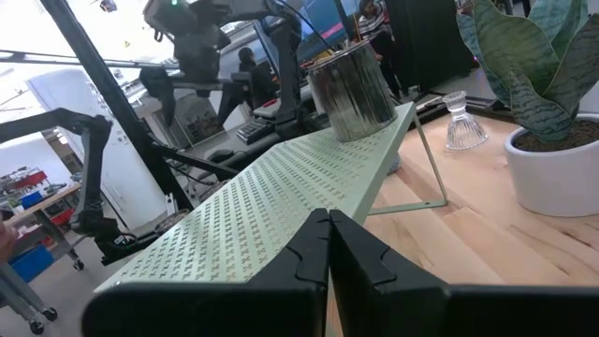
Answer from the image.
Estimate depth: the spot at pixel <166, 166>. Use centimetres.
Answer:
79
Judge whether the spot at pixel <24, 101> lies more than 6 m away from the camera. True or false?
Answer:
false
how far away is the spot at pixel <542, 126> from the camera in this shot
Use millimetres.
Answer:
312
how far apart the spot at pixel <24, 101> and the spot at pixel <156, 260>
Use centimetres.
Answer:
451
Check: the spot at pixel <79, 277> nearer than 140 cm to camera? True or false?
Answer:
false
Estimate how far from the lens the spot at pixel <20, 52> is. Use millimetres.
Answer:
3465
